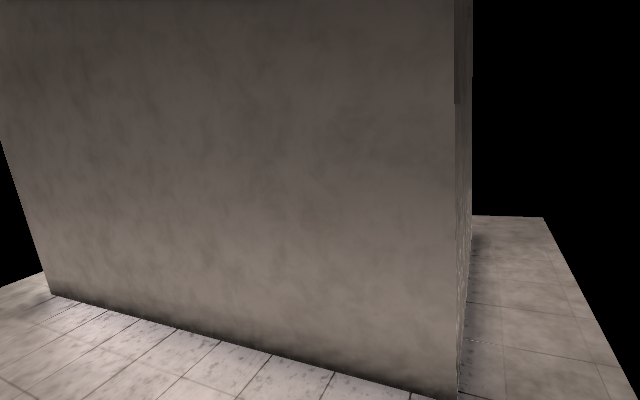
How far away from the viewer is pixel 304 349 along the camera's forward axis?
70.14 inches

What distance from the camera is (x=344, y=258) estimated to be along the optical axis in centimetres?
151.8

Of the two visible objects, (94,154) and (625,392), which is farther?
(94,154)

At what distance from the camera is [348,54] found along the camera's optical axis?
4.166ft

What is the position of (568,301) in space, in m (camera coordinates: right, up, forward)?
(1.614, -0.659, 2.102)

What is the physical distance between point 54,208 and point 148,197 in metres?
1.185

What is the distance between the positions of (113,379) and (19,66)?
2230 millimetres

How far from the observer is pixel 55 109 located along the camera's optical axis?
2.233 m

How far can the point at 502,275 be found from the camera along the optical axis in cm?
250.4

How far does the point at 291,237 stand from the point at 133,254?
1345mm

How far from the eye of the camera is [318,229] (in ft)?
5.053

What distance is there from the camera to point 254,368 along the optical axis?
5.945 ft

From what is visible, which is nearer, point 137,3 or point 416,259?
point 416,259

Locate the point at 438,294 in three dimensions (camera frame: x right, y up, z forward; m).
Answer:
(0.498, -0.397, 1.361)

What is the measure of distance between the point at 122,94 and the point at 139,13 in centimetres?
46.6

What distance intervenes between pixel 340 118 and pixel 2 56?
2689 mm

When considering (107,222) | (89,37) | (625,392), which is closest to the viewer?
(625,392)

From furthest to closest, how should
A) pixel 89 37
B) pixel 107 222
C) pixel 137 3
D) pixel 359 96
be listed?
pixel 107 222 → pixel 89 37 → pixel 137 3 → pixel 359 96

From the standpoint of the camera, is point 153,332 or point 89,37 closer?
point 89,37

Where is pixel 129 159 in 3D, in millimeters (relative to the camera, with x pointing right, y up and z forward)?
(-1190, 253, 2022)

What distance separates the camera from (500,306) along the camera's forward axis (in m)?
2.127

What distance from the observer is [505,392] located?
4.900ft

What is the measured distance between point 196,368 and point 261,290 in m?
0.602
